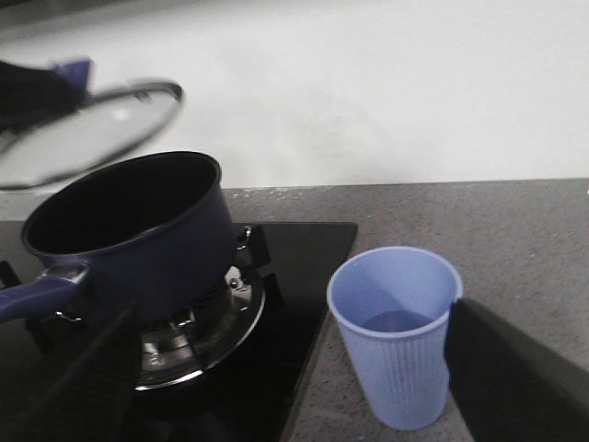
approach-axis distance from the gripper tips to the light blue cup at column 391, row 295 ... 180 millimeters
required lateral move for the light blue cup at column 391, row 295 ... right
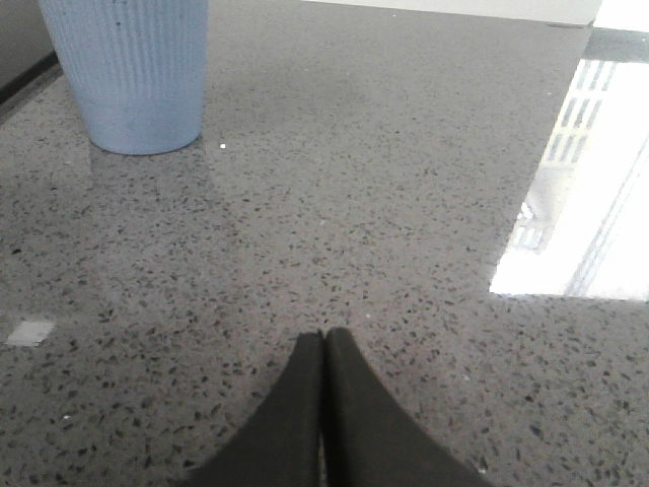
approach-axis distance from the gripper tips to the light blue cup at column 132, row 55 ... 126 millimeters
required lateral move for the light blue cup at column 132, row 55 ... left
